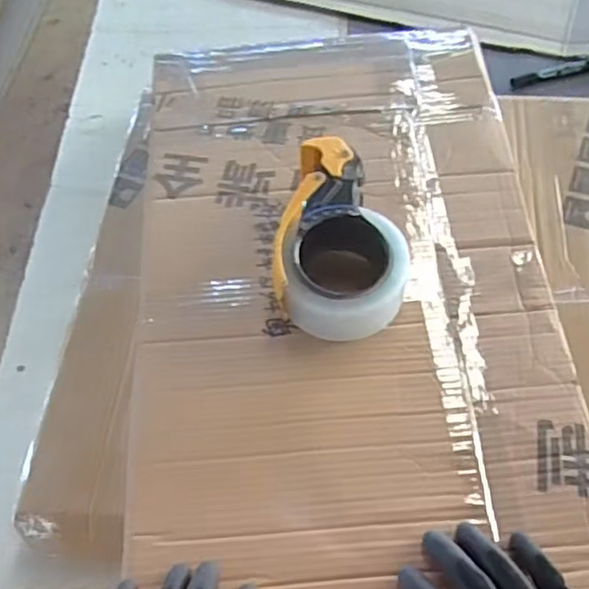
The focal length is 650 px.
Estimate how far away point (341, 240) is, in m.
0.54
